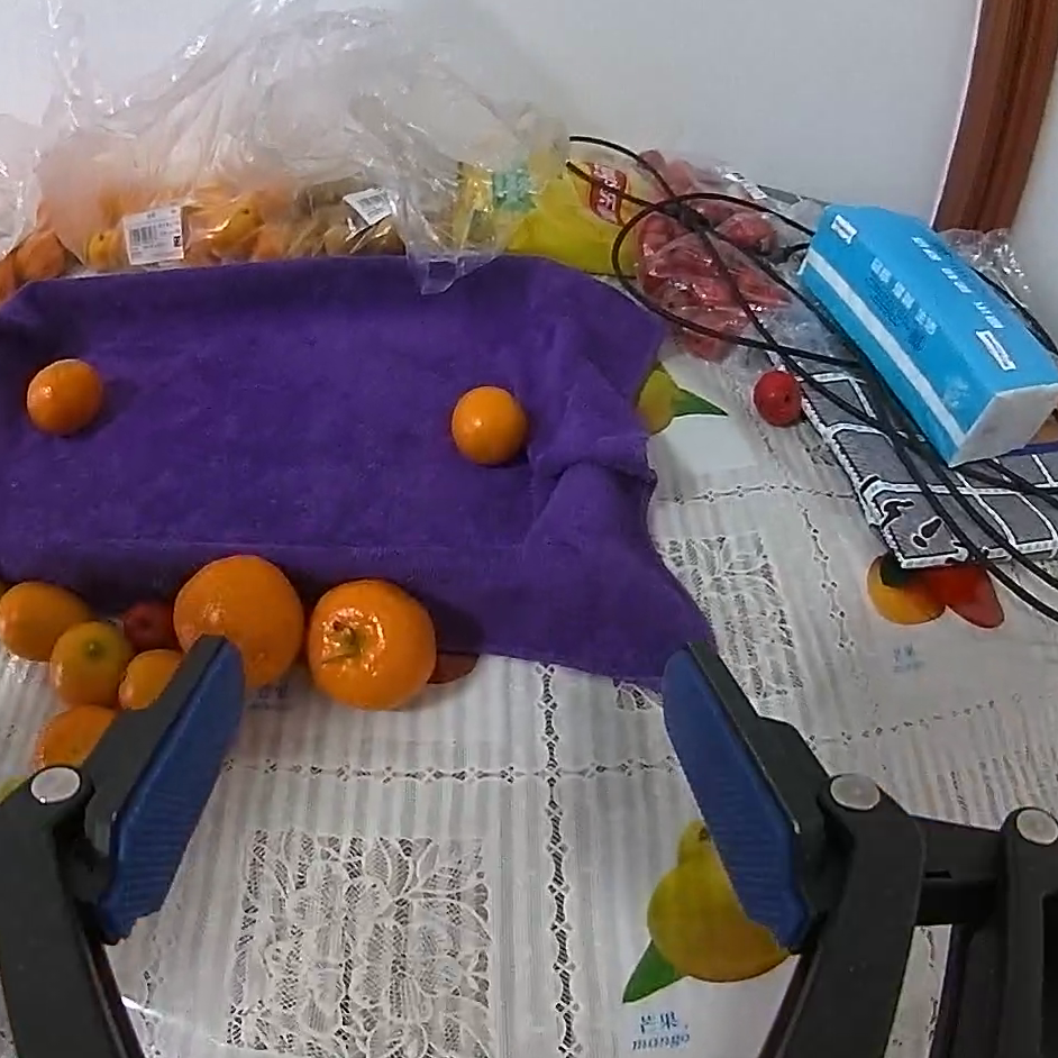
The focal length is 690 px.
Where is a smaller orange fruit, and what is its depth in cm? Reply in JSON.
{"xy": [488, 423], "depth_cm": 28.9}
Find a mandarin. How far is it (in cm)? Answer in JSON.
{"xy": [64, 395], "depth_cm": 30.9}
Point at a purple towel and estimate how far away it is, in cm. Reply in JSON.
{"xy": [272, 480], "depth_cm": 30.1}
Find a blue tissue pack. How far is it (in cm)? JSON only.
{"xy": [935, 322], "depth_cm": 27.6}
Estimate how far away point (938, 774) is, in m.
0.193
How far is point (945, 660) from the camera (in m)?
0.225
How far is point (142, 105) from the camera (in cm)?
33.6
